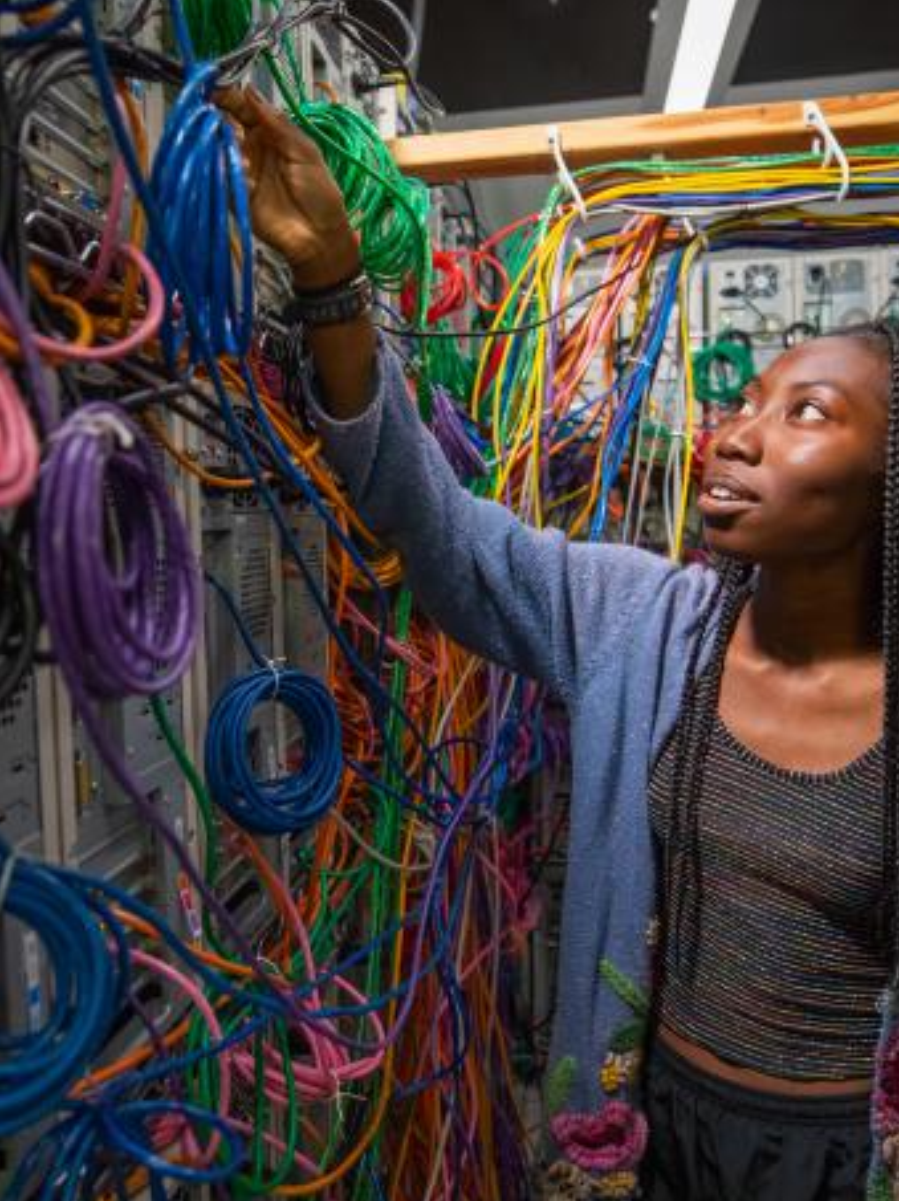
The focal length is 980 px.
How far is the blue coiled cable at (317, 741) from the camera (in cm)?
118.1
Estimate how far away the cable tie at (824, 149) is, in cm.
154.4
